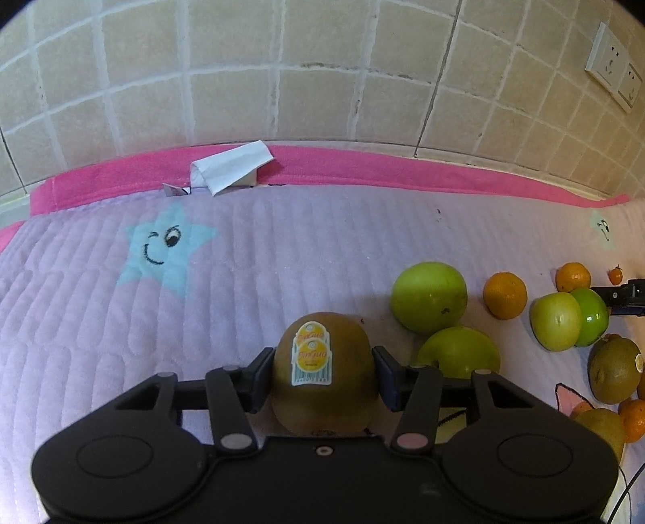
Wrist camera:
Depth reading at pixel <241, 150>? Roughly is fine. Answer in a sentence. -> The camera sees pixel <241, 150> at a depth of 227mm.
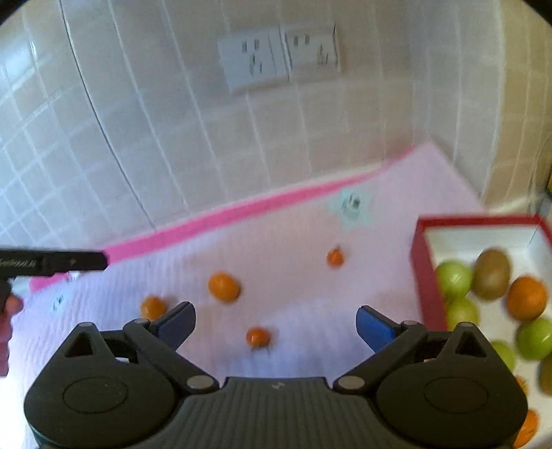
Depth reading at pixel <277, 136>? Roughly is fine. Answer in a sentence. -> The camera sees pixel <277, 136> at a depth of 379mm.
